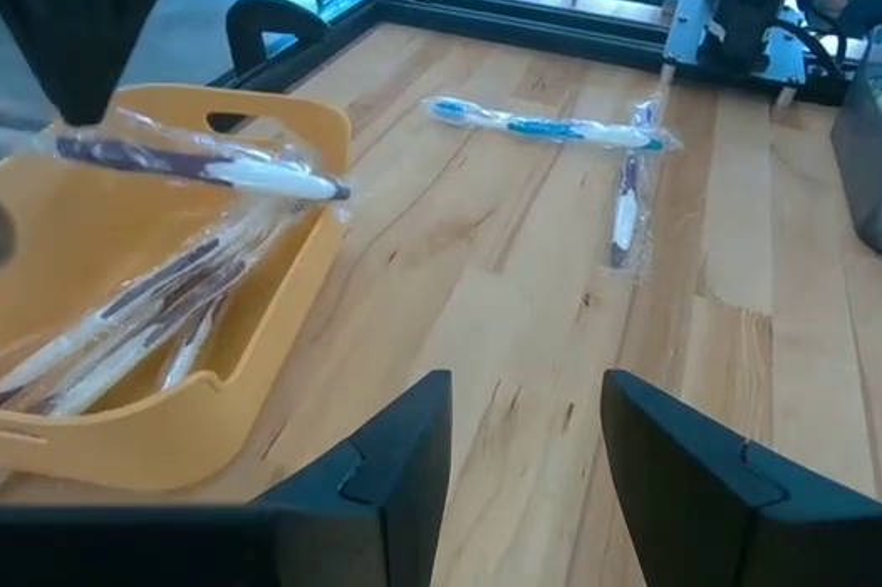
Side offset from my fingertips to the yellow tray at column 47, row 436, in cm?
15.1 to the left
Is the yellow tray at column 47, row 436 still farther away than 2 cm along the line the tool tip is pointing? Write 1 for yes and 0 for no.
1
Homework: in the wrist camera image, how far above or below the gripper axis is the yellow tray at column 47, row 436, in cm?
4.8 down
